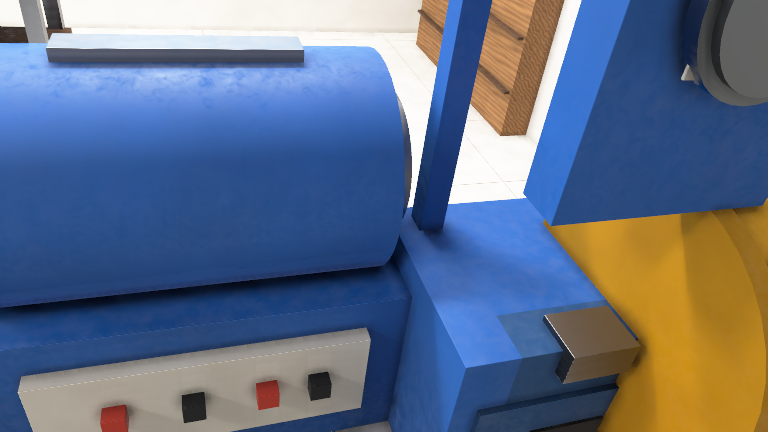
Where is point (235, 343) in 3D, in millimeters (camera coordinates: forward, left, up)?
(1607, 410, -352)

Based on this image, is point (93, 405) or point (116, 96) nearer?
point (116, 96)

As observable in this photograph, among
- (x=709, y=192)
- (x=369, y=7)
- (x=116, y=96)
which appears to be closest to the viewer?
(x=709, y=192)

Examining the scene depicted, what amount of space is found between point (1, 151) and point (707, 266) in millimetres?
1561

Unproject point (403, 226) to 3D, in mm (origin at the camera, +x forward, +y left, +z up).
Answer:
(1816, -61, -33)

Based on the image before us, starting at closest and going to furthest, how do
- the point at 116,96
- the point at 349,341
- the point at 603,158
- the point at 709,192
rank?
the point at 603,158 < the point at 709,192 < the point at 116,96 < the point at 349,341

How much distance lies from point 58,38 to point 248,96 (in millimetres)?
466

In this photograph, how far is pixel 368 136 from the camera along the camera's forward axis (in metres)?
1.482

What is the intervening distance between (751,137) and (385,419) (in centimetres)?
143.4

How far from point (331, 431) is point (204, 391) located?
55.5 cm

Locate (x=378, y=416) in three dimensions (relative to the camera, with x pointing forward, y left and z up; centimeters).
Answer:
(201.9, 1.9, -69.6)

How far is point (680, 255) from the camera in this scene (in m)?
1.376

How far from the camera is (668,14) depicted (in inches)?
37.05

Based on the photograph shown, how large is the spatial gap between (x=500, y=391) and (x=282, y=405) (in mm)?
667

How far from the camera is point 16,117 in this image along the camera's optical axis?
126.0cm

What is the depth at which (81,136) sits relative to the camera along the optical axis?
4.226 ft

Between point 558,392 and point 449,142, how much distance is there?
2.449ft

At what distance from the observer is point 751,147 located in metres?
1.195

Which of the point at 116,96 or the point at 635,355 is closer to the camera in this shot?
the point at 116,96

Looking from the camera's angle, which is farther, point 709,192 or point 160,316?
point 160,316

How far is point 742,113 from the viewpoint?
1128mm

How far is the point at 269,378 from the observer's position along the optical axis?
165.8 centimetres

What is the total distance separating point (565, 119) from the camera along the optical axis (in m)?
1.085
